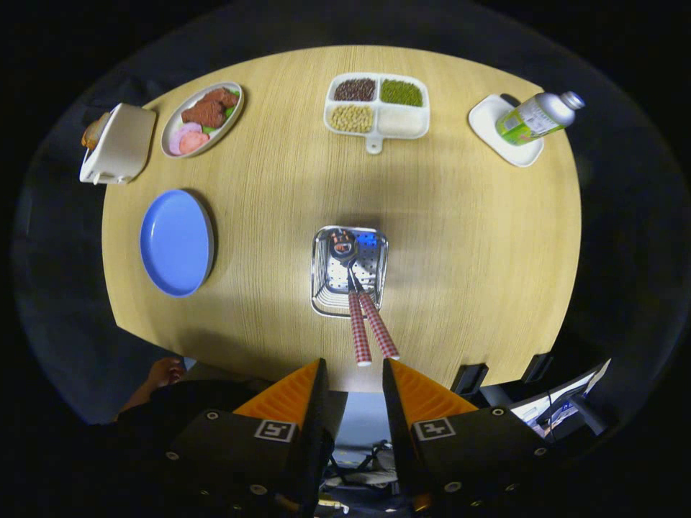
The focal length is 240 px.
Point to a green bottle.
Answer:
[538, 117]

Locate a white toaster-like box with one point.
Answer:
(119, 144)

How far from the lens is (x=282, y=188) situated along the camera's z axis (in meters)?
0.324

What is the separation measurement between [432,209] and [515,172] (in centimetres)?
16.5

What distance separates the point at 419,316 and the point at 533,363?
0.943ft

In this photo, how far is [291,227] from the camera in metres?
0.331

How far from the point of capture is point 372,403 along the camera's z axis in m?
1.060

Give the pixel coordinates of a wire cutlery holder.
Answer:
(350,271)

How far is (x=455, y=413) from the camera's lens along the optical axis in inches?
2.64

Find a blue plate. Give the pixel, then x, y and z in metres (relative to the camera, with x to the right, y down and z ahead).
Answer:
(176, 243), at (-0.314, -0.037, 0.357)

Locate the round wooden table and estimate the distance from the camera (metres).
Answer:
(477,238), 0.297 metres

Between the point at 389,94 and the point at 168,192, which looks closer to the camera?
the point at 389,94

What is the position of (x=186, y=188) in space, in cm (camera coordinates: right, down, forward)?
(-29.7, -15.2, 34.8)

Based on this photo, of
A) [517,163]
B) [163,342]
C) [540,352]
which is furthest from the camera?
[163,342]

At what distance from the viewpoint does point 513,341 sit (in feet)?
1.017

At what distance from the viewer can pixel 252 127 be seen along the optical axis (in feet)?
1.039

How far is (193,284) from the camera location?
1.175 ft

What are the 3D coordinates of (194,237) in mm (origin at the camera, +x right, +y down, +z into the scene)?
(-261, -46, 348)

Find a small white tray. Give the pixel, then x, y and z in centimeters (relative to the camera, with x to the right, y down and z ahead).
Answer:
(491, 129), at (22.3, -23.5, 26.0)

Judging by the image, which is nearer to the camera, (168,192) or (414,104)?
(414,104)

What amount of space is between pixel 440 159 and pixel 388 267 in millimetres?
193

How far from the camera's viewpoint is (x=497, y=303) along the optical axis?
30.6cm

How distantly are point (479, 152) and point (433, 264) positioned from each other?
20.9cm
